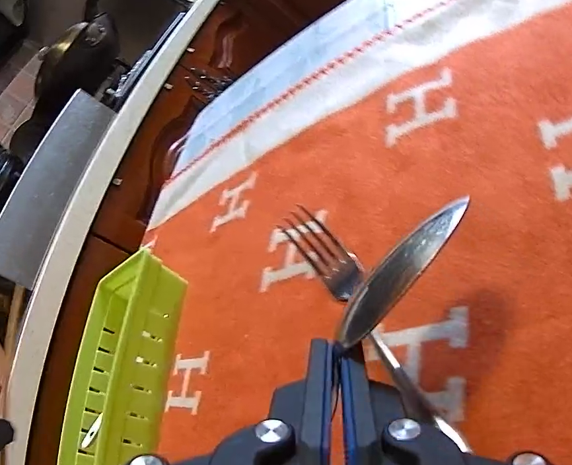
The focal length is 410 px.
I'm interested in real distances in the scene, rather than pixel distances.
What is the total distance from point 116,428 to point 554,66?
0.34 meters

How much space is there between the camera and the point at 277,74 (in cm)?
42.8

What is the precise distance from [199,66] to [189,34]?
0.263 ft

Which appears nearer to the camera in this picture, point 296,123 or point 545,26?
point 545,26

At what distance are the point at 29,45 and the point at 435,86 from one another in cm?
135.8

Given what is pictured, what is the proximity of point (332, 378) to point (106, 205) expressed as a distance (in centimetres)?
53.7

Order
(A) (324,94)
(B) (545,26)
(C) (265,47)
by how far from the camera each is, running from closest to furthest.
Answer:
(B) (545,26) < (A) (324,94) < (C) (265,47)

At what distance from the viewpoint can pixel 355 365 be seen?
10.5cm

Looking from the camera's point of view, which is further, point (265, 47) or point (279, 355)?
point (265, 47)

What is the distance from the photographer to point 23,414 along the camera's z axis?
36.1 centimetres

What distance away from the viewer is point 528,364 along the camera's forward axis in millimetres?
113

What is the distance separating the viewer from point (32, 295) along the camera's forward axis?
473mm

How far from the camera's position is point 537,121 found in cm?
15.2

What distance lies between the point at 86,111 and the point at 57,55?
282 mm

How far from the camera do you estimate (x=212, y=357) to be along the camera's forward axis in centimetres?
25.3

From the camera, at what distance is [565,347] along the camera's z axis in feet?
0.34

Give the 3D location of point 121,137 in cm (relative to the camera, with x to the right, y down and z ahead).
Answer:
(-26.2, -14.9, 58.9)

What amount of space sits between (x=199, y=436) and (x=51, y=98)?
847 millimetres

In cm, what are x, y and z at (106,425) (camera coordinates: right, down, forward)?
(-12.5, 12.8, 23.2)

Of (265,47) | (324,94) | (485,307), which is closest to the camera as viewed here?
(485,307)

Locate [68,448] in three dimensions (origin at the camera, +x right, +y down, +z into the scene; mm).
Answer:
(-203, 190, 288)

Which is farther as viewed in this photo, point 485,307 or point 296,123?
point 296,123

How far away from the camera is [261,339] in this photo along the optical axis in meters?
0.23
